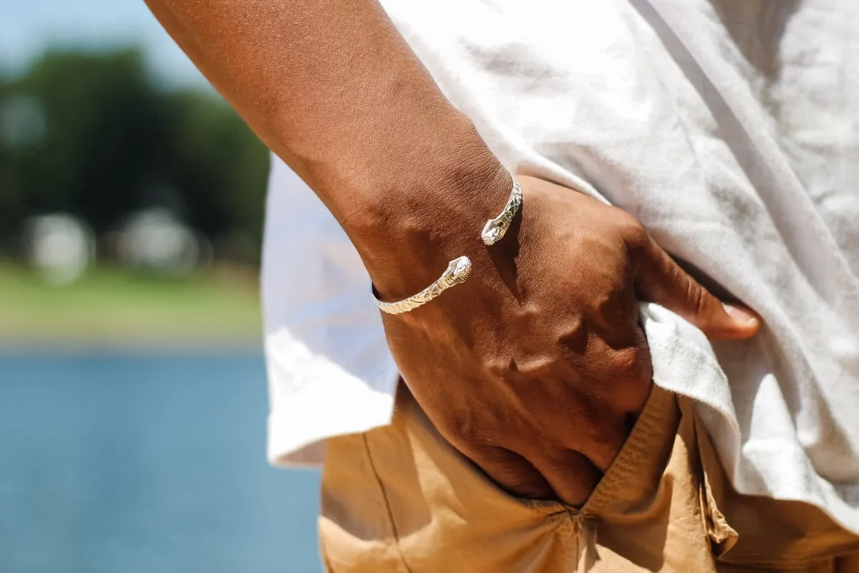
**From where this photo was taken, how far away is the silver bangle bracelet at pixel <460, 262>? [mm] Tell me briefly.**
Somewhere near 548 mm.

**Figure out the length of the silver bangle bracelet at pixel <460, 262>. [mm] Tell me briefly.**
Approximately 63 mm.

